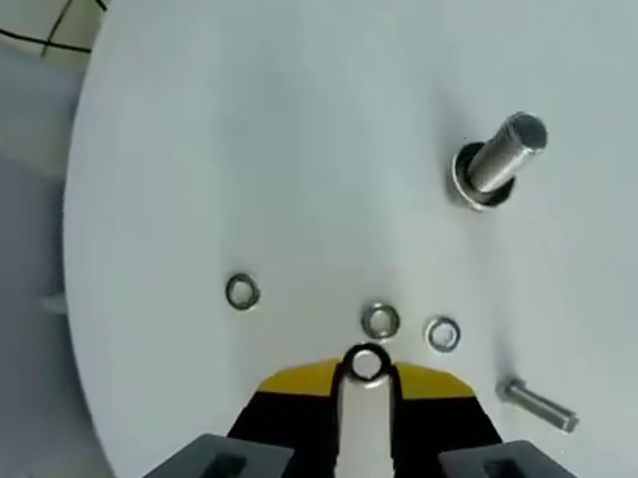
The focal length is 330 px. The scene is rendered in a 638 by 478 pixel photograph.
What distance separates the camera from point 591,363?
0.137 m

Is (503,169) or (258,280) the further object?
(258,280)

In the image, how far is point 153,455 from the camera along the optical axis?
155 mm

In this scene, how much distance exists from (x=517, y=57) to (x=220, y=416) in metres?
0.291

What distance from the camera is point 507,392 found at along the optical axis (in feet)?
0.460

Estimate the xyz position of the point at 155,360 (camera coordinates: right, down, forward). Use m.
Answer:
(-0.094, 0.069, 0.164)

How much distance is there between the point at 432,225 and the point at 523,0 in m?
0.219

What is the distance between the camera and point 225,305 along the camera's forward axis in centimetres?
16.5

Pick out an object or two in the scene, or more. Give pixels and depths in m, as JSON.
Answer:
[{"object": "stray washer", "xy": [244, 292], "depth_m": 0.165}, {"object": "table", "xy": [234, 74], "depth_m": 0.188}, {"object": "small bolt", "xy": [537, 406], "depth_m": 0.112}, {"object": "large bolt", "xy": [498, 160], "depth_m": 0.116}]

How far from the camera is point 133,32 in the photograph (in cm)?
21.1

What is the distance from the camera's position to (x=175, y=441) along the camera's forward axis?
0.155m

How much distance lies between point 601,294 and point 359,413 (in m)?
0.157

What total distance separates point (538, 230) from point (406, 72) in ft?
0.398

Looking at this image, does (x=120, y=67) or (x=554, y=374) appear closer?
(x=554, y=374)

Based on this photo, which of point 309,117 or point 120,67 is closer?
point 309,117

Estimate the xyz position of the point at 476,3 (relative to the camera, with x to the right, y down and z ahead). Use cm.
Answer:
(11.5, -17.8, 18.3)

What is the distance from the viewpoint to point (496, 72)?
172mm

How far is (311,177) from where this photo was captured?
17.1cm
